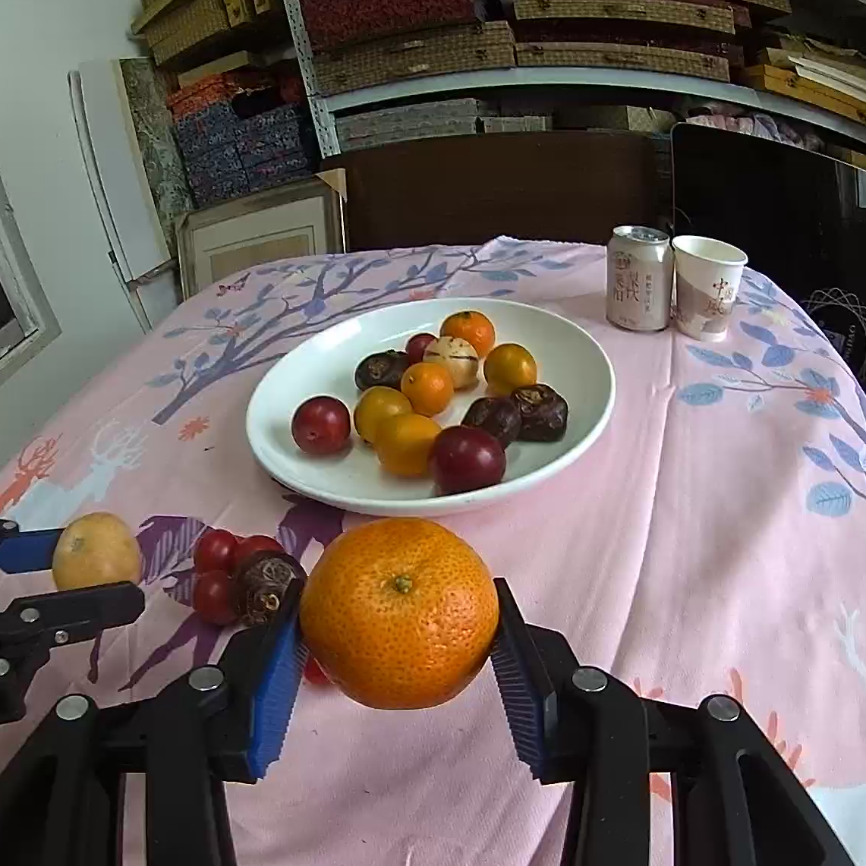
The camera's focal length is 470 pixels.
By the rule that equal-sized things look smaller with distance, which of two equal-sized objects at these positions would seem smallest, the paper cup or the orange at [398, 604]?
The paper cup.
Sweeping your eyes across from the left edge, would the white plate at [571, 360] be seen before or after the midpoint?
After.
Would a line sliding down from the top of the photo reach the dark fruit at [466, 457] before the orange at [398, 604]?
Yes.
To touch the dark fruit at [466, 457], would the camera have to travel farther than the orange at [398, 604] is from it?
Yes.
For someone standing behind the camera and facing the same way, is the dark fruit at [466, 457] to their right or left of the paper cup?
Left.
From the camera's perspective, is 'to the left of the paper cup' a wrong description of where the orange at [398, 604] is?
No.
